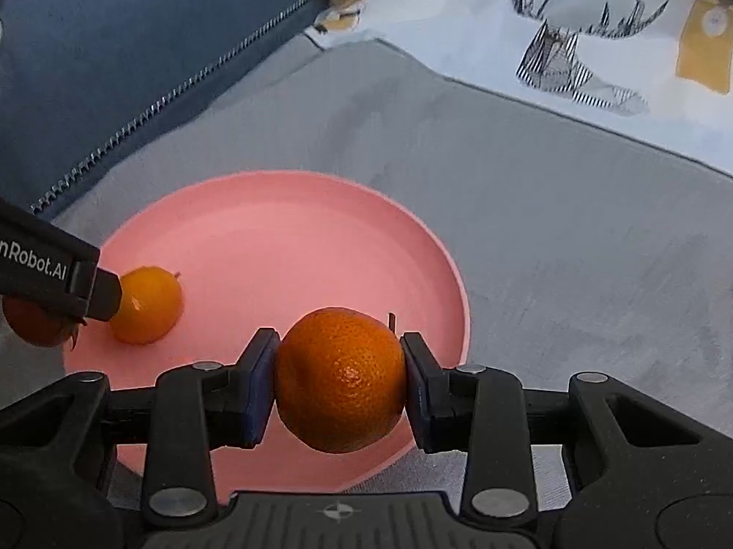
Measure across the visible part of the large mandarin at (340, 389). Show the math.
Actual size ≈ 3.5 cm
Opposite edges: (340, 307), (340, 454)
Size in the image = 454 − 307 = 147 px
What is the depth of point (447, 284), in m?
0.263
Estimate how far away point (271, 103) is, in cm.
38.9
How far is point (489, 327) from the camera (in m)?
0.269
